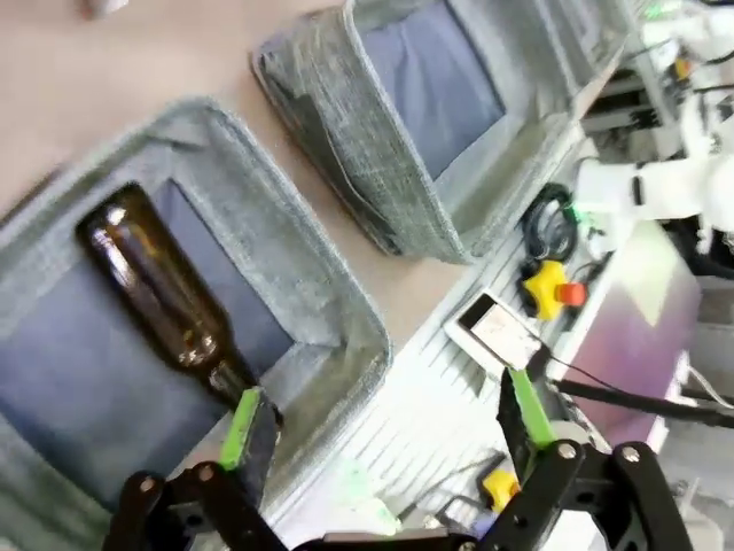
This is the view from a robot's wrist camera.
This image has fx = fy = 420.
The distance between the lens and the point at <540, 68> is 402 millimeters.
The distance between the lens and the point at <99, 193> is 227 millimeters.
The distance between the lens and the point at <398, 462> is 558 millimeters.
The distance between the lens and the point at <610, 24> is 565 millimeters.
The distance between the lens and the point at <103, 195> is 230 millimeters.
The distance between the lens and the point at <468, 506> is 647 millimeters.
